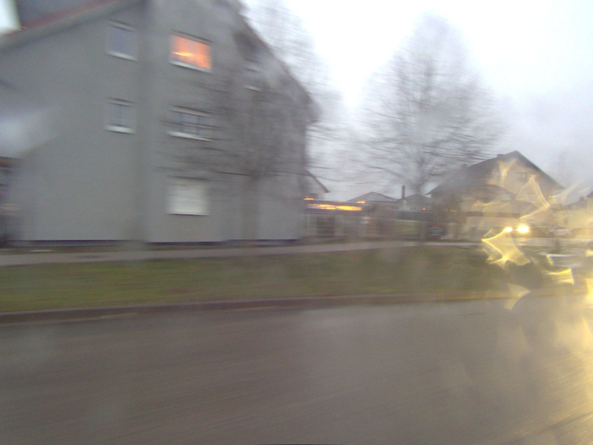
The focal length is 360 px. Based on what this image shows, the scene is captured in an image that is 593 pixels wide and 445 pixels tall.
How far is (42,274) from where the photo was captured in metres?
7.99

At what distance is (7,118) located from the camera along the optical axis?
12.2 metres

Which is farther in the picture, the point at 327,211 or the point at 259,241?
the point at 327,211

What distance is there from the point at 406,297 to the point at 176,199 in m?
10.5

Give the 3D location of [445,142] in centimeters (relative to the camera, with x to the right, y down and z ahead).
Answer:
(500, -259, 1221)

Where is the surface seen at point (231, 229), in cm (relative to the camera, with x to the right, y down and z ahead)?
(-297, 32, 1658)

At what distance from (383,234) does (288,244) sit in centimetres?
625

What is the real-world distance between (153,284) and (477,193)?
10347 millimetres

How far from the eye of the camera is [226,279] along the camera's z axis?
26.2 feet

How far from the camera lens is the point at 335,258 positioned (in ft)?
38.1

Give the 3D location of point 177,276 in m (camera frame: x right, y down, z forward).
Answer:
(-2.71, 1.18, 8.32)

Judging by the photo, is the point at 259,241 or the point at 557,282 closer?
the point at 557,282

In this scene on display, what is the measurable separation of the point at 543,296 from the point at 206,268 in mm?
7691

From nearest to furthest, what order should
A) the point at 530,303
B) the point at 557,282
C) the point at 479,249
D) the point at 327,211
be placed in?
the point at 530,303 < the point at 557,282 < the point at 479,249 < the point at 327,211

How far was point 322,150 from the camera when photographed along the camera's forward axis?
9.42 meters

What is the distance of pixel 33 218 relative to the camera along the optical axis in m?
12.7

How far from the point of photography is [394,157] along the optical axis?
1388 centimetres

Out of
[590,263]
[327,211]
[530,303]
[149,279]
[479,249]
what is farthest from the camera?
[327,211]

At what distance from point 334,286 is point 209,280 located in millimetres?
2703

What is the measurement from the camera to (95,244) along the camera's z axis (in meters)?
13.5

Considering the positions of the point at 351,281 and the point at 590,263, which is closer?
the point at 351,281

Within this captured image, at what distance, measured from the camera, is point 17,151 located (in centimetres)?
1241

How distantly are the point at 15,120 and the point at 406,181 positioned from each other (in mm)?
13175
